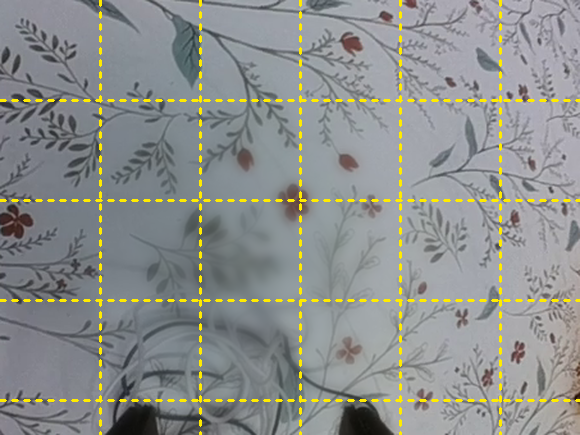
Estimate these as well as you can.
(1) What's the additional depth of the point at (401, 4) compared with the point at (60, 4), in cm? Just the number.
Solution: 9.4
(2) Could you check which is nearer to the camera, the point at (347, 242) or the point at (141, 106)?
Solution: point at (141, 106)
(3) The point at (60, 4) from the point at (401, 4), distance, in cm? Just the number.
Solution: 21.3
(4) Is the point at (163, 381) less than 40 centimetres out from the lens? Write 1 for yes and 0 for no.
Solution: 1
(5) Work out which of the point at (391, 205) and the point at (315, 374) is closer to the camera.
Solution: point at (315, 374)
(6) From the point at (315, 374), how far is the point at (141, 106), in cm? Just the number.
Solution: 15.0
